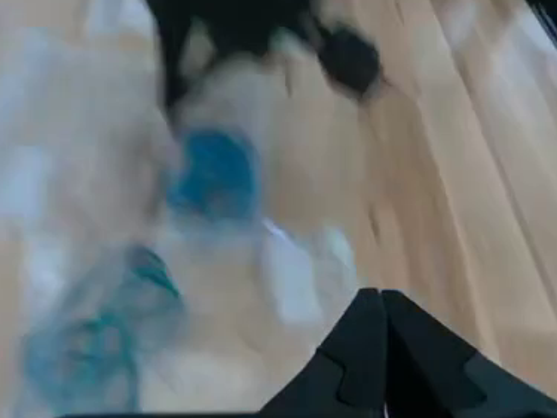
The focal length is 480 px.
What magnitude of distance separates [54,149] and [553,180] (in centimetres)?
33.2

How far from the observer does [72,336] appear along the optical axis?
21.0 cm

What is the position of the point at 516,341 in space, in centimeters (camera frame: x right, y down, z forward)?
(12.8, 7.1, 24.3)

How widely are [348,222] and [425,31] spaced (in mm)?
267

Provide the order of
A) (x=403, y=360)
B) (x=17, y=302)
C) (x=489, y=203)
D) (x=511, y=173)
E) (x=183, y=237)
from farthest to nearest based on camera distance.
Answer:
(x=511, y=173) > (x=489, y=203) > (x=183, y=237) > (x=17, y=302) > (x=403, y=360)

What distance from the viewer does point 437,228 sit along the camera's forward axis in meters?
0.287

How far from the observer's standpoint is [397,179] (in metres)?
0.309

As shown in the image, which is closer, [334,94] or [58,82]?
[58,82]

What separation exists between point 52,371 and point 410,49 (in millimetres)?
369

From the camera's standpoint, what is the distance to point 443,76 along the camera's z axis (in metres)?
0.405

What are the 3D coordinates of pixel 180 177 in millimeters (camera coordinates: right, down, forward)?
(-54, -17, 278)

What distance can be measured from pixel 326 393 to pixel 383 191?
0.252 meters

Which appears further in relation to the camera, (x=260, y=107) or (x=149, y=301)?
(x=260, y=107)

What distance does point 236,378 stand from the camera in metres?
0.208

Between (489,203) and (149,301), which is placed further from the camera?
(489,203)

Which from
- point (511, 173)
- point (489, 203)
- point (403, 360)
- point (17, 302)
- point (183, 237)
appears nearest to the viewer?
point (403, 360)

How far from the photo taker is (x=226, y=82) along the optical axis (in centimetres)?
34.5

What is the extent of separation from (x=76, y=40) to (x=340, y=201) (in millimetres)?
209

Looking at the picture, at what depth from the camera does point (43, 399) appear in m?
0.192

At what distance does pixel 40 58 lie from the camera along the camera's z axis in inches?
12.79

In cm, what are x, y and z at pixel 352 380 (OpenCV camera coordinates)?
(1.0, 2.3, 6.2)

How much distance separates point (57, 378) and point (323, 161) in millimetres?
188

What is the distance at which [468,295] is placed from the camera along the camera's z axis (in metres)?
0.257
